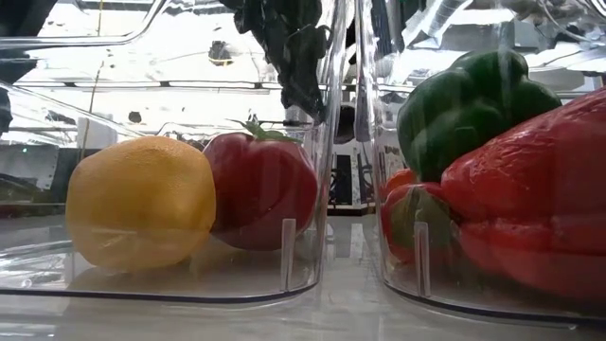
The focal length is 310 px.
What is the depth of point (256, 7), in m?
0.477
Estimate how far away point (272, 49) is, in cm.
47.4
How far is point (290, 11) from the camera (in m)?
0.499
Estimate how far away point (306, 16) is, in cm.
50.6
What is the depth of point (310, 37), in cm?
39.8
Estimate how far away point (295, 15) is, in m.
0.495
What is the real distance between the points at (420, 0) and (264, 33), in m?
0.247
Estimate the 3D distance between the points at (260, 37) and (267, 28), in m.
0.017
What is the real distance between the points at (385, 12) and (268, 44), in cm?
17.7
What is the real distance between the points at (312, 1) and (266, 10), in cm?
8.1
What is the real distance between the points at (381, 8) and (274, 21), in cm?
15.9
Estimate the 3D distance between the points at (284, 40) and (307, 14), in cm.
14.3
